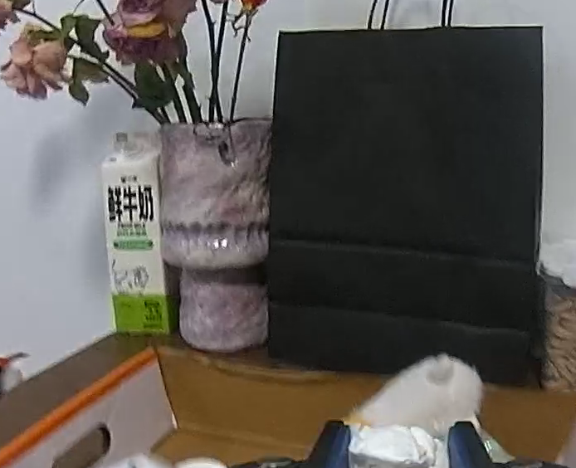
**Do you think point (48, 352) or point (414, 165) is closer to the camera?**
point (414, 165)

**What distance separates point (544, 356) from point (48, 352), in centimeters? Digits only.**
77.6

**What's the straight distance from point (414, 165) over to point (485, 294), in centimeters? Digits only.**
12.8

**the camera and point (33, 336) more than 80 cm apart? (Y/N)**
Y.

